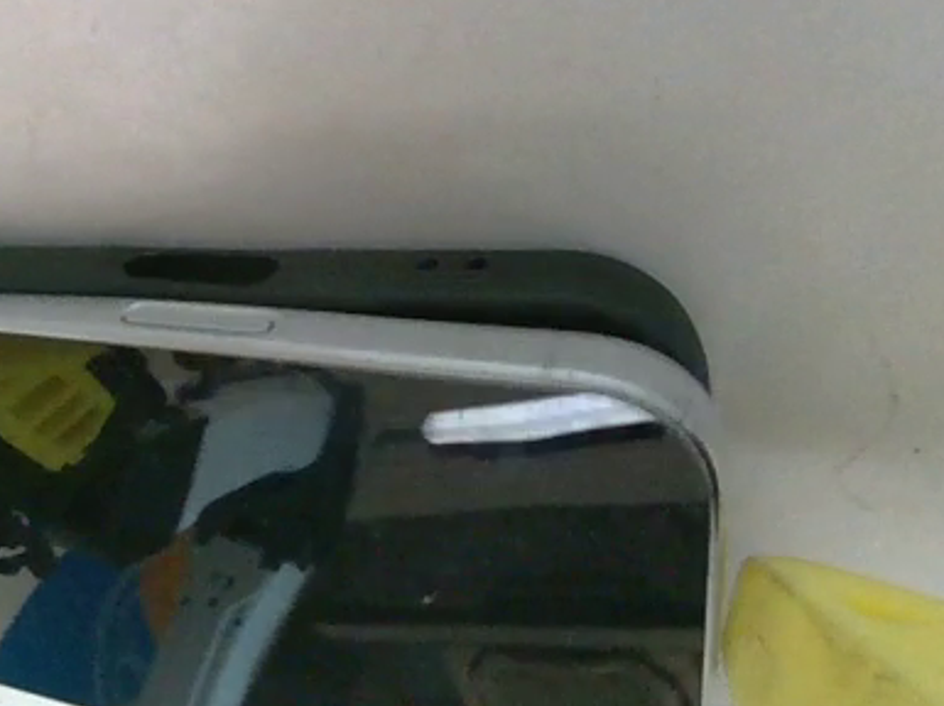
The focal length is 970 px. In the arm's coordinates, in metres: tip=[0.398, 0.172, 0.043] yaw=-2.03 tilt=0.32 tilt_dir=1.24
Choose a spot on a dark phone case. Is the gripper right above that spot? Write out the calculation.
Dark phone case: pixel (190, 265)
Where the gripper would land: (376, 529)
Gap right in the picture ≈ -0.026 m
Gap up in the picture ≈ 0.022 m
Picture right, in the arm's axes = (cos(yaw), sin(yaw)) = (cos(-2.03), sin(-2.03)) = (-0.443, -0.896)
Picture up, in the arm's axes = (-sin(yaw), cos(yaw)) = (0.896, -0.443)
Move = gap right × picture right + gap up × picture up = -0.026 × (-0.443, -0.896) + 0.022 × (0.896, -0.443) = (0.031, 0.014) m
Target = tip + move = (0.398, 0.172) + (0.031, 0.014) = (0.429, 0.186) m
Length of the move = √(0.031² + 0.014²) = 0.034 m
Lined up (within 0.02 m)? 0.034 ≥ 0.02, so no
